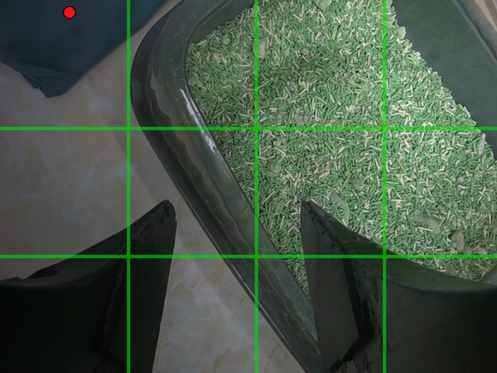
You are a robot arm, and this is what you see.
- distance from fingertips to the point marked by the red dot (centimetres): 21.5
